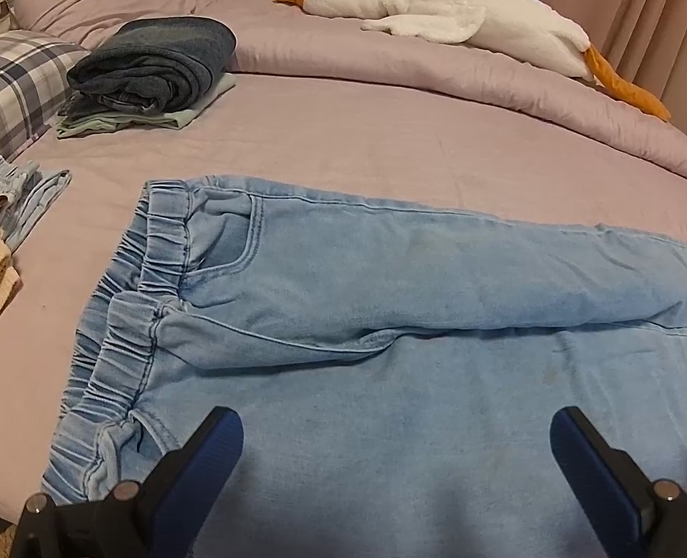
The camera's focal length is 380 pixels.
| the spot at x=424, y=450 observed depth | 7.2 in |
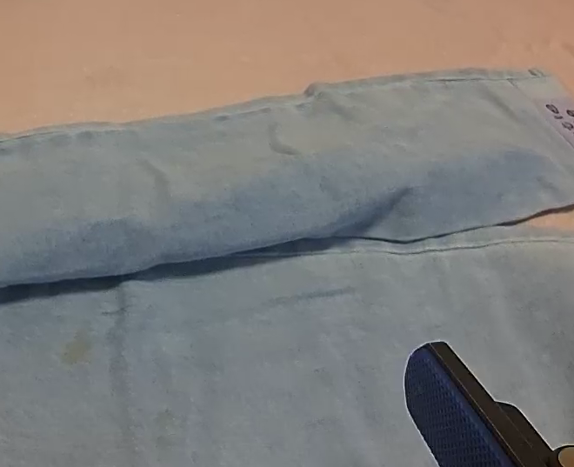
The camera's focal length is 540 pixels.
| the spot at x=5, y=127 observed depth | 13.7 in |
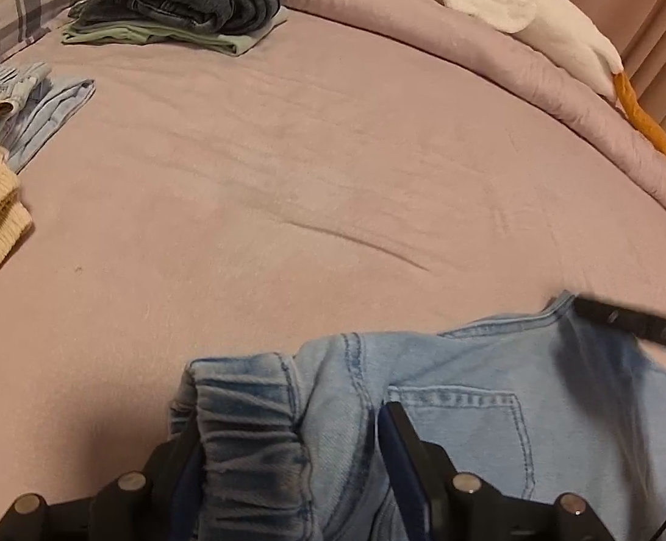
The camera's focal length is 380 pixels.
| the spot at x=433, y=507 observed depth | 2.7 in |
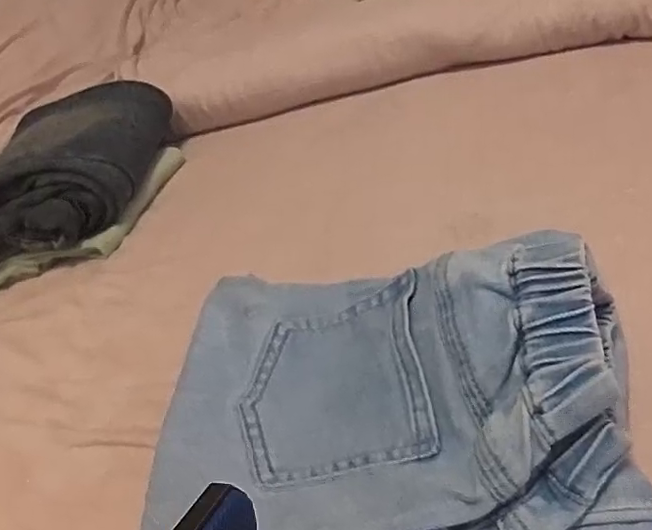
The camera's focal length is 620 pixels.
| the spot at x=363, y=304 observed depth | 11.4 in |
